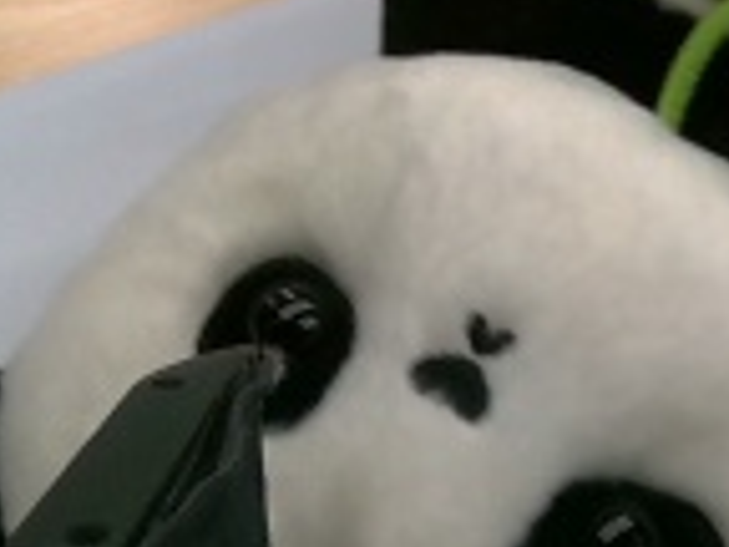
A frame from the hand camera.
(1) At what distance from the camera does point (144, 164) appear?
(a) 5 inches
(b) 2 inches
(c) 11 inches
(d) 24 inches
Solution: (c)
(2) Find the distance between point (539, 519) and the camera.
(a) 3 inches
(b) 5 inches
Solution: (b)
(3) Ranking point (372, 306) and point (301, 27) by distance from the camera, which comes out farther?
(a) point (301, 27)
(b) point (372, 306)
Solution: (a)
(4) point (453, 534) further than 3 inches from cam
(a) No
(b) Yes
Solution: (b)
